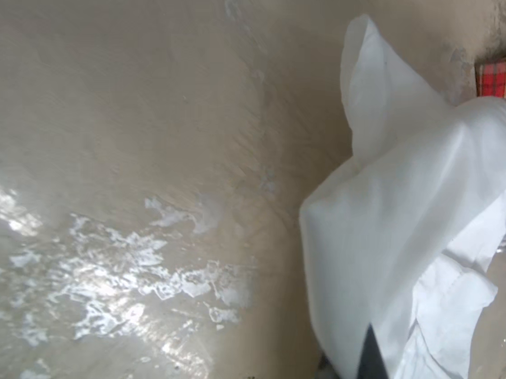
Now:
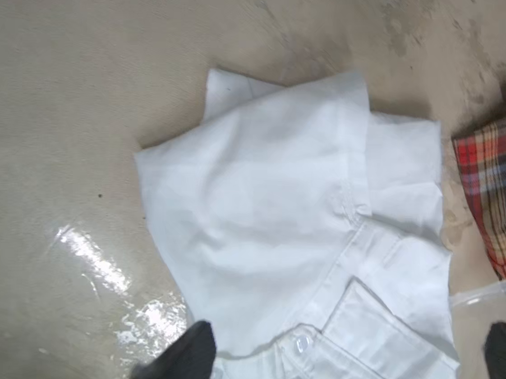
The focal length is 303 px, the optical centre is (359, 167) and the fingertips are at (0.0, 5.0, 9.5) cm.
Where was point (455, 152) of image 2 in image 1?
[478, 82]
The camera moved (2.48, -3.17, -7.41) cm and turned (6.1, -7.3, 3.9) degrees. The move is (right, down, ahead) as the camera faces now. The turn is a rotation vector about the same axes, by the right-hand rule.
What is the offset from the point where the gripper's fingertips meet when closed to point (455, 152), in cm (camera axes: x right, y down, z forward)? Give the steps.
Match in image 1: (478, 82)
Lens distortion: small
With the camera's turn undone = (478, 82) rotated by (-6.1, 7.3, -3.9) degrees = (516, 103)
Disparity in x = 516 - 455 = 61 px
Pixels from centre = 516 - 359 = 157 px
Depth = (focal length * move right - pixels from centre * move ahead) / disparity = (303 * 2.48 - 157 * (-7.41)) / 61 = (751.44 - (-1163.37)) / 61 = 1914.81 / 61 = 31.4 cm
Right of the camera = (x - centre x) * depth / focal length = (455 - 359) * 31.4 / 303 = 9.9 cm
Down from the camera = (y - centre y) * depth / focal length = (152 - 167) * 31.4 / 303 = -1.6 cm
Offset = (right, down, depth) - fingertips = (9.9, -1.6, 31.4) - (0.0, 5.0, 9.5) = (9.9, -6.6, 21.9) cm
Between the fingers? no
